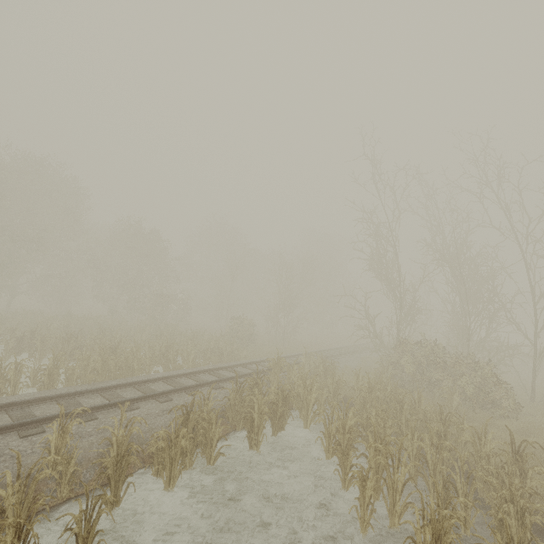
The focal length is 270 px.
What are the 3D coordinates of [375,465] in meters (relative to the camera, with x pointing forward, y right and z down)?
(6.71, 2.55, 4.77)

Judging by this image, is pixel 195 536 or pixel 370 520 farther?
pixel 370 520

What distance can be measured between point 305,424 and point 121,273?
2648 cm

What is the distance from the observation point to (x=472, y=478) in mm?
8102

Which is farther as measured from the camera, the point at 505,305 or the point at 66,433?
the point at 505,305

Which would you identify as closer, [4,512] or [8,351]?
[4,512]

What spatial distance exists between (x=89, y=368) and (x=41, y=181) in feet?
70.0

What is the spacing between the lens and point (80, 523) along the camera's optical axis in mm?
4312

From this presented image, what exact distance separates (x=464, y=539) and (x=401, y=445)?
2273 mm

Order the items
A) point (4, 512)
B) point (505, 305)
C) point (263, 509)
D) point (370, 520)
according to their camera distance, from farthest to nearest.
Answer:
point (505, 305) → point (263, 509) → point (370, 520) → point (4, 512)

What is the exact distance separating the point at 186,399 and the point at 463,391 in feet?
45.3

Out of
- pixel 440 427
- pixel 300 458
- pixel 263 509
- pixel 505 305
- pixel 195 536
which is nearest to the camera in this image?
pixel 195 536

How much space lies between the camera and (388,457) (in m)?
8.23

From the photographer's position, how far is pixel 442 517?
4871 mm

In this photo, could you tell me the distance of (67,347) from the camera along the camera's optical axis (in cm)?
1442

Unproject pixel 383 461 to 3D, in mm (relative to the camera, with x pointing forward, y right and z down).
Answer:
(6129, 2519, 4262)

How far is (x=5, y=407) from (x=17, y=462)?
177 inches

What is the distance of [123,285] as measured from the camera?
1091 inches

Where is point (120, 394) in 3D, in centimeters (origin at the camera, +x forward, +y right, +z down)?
(964, -538, 435)

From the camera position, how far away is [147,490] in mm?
6559

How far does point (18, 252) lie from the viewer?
83.2ft

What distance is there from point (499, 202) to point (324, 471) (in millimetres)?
18860
